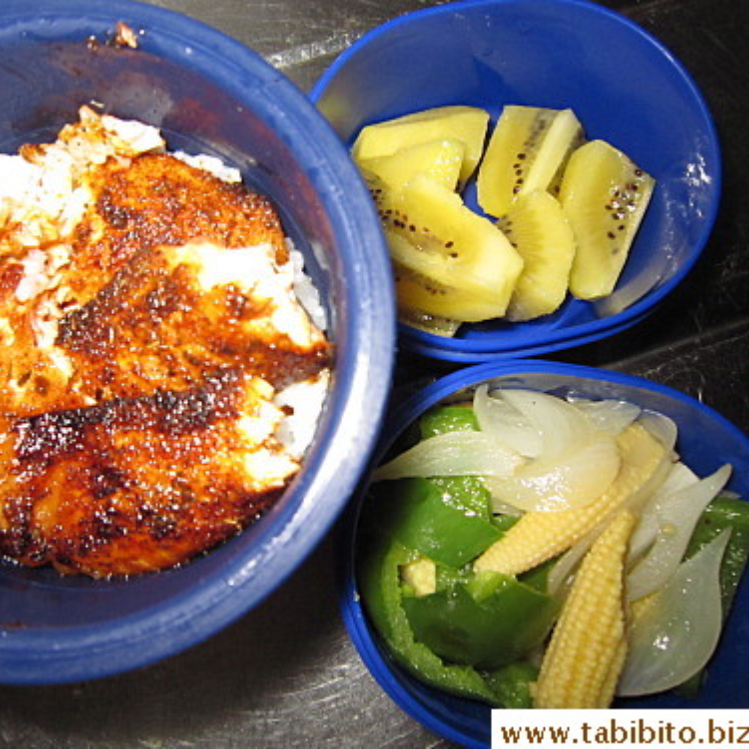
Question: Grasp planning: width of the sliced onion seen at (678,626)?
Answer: about 2.4 centimetres

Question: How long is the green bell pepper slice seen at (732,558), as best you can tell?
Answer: about 5.9 centimetres

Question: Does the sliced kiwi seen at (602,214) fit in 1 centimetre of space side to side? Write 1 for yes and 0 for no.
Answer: 0

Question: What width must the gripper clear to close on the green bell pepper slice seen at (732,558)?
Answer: about 1.8 centimetres

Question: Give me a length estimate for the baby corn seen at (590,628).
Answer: about 5.6 centimetres

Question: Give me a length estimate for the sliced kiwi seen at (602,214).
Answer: about 4.6 centimetres

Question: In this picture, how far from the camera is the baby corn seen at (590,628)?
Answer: about 36.2 centimetres

